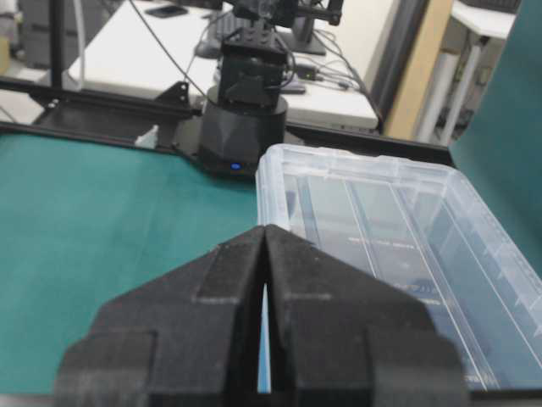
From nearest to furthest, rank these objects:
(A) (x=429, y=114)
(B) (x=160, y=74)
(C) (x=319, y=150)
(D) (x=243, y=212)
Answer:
1. (C) (x=319, y=150)
2. (D) (x=243, y=212)
3. (B) (x=160, y=74)
4. (A) (x=429, y=114)

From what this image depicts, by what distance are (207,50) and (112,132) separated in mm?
453

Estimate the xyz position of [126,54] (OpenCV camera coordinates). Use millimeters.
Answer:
(-299, -332, 1168)

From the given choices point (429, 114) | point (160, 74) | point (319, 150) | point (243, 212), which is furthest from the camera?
point (429, 114)

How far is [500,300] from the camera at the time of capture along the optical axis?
0.406 meters

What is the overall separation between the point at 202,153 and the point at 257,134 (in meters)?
0.087

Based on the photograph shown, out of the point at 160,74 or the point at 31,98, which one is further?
the point at 160,74

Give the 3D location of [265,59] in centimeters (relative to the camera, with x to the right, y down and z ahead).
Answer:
(-0.3, -18.4, 67.1)

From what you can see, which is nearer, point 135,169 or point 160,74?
point 135,169

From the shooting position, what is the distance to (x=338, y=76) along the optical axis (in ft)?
4.129

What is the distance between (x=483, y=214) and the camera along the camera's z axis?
18.10 inches

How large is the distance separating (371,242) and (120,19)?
117.0 centimetres

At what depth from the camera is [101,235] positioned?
0.607 meters

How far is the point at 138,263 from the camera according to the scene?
574mm

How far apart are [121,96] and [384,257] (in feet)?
2.041

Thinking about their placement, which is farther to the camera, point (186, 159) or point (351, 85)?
point (351, 85)

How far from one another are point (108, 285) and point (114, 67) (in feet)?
2.198

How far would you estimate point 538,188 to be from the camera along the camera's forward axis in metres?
0.682

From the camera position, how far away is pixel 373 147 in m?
0.929

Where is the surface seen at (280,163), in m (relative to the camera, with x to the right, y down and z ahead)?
(0.011, -0.039, 0.446)

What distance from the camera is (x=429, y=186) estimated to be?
0.504 meters

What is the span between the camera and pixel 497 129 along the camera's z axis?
79.2 centimetres

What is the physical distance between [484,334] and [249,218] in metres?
0.335
